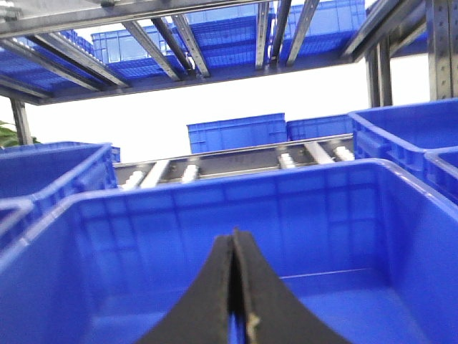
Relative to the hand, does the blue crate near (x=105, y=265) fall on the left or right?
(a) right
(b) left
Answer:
(b) left
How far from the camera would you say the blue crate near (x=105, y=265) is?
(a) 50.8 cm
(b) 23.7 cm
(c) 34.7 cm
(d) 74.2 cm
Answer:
(a) 50.8 cm
